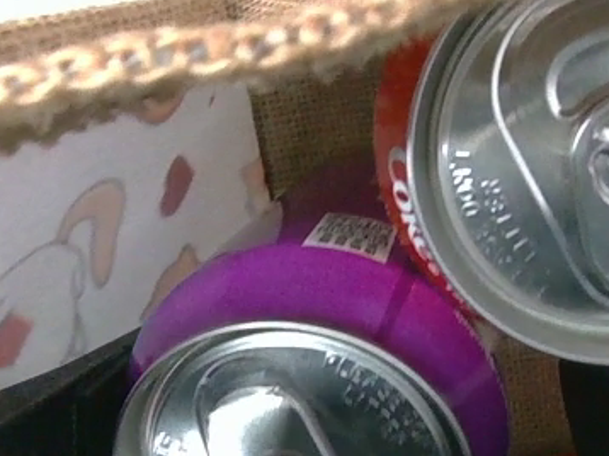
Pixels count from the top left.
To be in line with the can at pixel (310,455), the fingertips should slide 0.4 in to the left.
